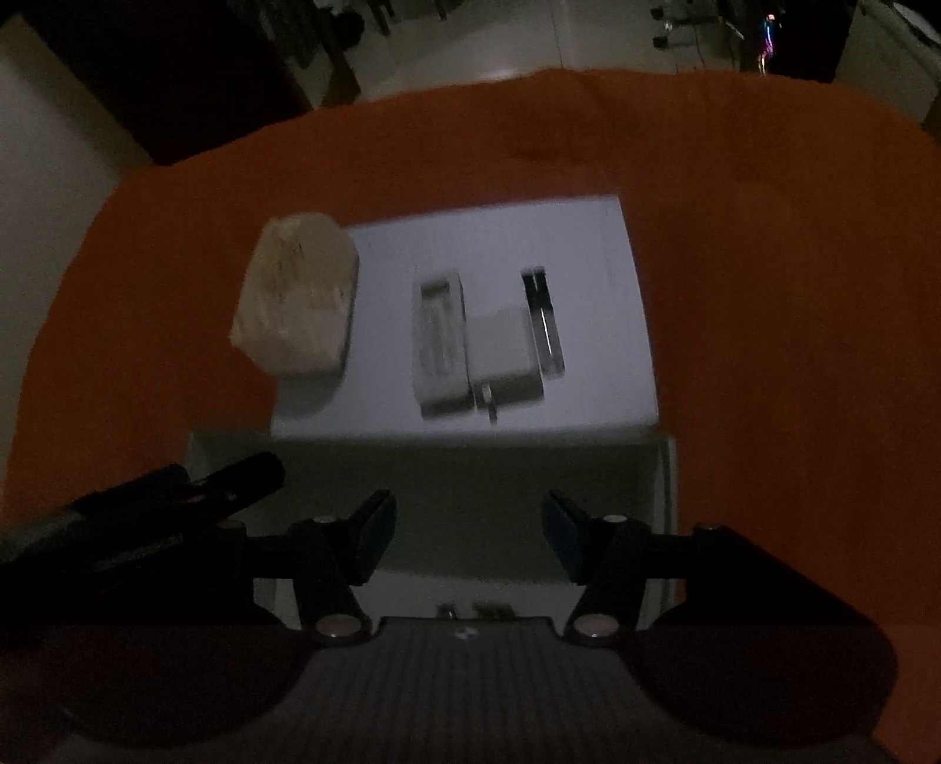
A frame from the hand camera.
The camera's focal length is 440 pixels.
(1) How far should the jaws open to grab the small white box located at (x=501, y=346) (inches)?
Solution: 2.3 inches
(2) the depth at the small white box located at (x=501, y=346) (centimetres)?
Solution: 37.0 centimetres
